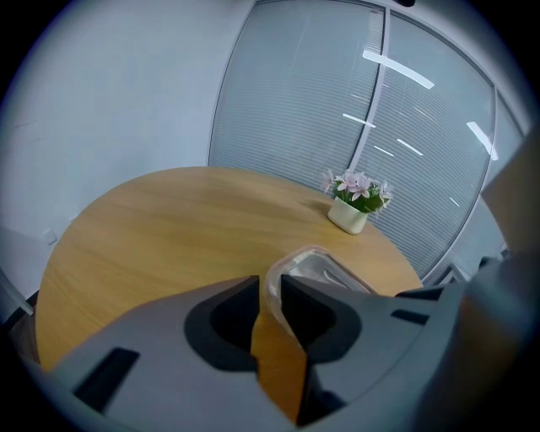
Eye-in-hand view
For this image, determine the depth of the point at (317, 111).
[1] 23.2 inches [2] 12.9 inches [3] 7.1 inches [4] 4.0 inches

1

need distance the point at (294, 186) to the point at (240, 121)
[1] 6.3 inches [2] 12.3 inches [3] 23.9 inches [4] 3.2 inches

3

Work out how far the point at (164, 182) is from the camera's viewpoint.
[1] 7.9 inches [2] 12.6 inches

2

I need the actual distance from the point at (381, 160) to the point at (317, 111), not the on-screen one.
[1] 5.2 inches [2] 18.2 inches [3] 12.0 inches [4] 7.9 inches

2

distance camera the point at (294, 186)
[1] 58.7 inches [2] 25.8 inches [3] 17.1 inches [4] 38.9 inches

2

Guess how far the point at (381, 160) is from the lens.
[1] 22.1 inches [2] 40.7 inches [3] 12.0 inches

1

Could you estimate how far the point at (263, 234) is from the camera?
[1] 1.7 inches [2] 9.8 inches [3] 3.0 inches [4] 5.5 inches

2

